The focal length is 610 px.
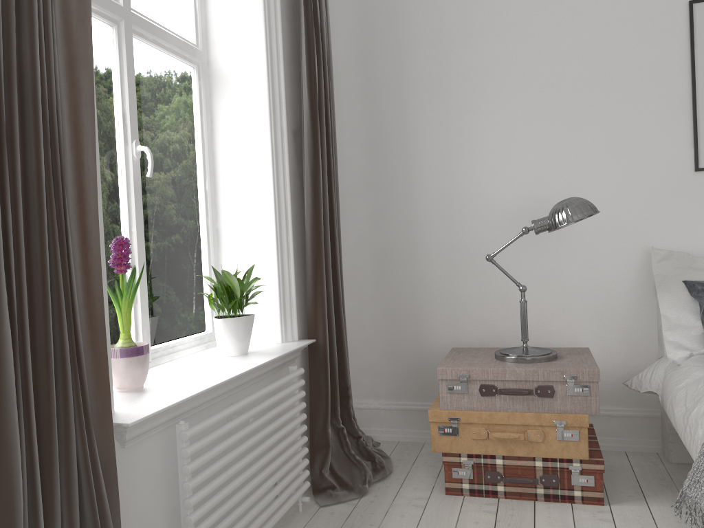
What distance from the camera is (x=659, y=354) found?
2958 millimetres

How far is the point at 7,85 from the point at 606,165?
105 inches

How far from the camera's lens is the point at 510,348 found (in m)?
2.77

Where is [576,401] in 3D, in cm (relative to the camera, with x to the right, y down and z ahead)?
(90, 55, 245)

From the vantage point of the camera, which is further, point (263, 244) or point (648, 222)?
point (648, 222)

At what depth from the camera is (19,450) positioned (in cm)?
117

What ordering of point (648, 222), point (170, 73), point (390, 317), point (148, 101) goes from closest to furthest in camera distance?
point (148, 101), point (170, 73), point (648, 222), point (390, 317)

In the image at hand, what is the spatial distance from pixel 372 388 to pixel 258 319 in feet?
3.30

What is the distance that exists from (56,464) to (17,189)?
572 millimetres

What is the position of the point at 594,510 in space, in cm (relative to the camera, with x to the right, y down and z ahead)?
(96, 97, 240)

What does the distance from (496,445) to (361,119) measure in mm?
1860

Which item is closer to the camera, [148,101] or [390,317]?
[148,101]

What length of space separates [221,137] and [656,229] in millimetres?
2129

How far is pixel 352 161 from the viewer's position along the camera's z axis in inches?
135

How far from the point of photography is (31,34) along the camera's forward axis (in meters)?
1.27

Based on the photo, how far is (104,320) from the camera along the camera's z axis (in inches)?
54.7

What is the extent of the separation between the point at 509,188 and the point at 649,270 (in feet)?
2.60

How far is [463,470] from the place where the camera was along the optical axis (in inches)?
102

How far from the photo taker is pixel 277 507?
2.23 m

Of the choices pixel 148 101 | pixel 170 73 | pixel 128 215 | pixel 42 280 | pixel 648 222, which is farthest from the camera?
pixel 648 222

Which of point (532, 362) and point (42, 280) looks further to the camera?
point (532, 362)

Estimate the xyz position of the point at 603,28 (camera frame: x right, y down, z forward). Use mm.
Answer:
(1248, -1166, 3019)

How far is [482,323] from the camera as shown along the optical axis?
3.24 metres
